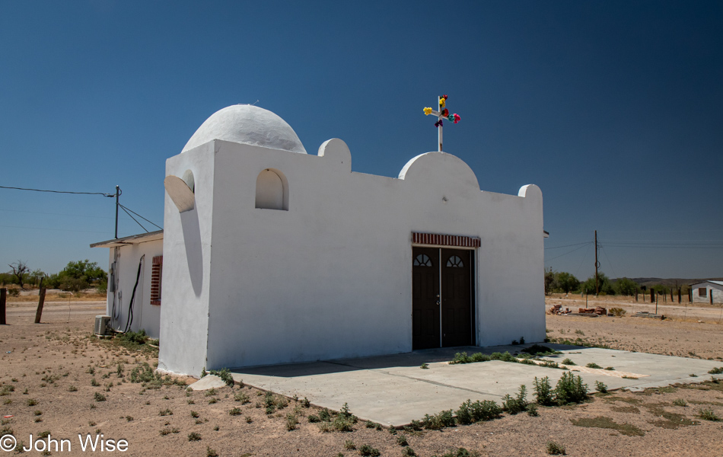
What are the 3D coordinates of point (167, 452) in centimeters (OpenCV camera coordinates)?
(-178, 205, 448)

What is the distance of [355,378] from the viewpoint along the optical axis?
7609 mm

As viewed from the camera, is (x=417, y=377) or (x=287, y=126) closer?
(x=417, y=377)

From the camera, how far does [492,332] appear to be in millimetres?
12141

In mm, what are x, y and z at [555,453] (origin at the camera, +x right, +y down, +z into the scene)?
(1718, 1987, 4312)

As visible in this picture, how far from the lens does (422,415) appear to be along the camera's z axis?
5375 millimetres

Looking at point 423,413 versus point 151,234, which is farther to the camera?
point 151,234

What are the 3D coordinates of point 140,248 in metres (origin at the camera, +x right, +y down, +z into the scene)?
(-6.76, 0.62, 14.93)

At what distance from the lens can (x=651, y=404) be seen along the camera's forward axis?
6047 millimetres

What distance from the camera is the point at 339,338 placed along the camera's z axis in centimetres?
952

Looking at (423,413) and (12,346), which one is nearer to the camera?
(423,413)

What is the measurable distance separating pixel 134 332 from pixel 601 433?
43.1 feet

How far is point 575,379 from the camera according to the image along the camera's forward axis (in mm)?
7188

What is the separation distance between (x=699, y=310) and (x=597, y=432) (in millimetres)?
36046

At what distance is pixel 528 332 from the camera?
12.9 metres

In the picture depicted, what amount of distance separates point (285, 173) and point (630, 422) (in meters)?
6.52

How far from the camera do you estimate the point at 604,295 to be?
176 feet

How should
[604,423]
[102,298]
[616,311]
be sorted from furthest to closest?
[102,298] > [616,311] > [604,423]

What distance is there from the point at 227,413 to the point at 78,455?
164 cm

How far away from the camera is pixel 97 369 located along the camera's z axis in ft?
30.6

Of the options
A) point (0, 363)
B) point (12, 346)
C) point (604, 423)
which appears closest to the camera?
point (604, 423)

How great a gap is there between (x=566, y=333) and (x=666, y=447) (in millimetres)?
14109

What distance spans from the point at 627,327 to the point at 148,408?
66.7ft
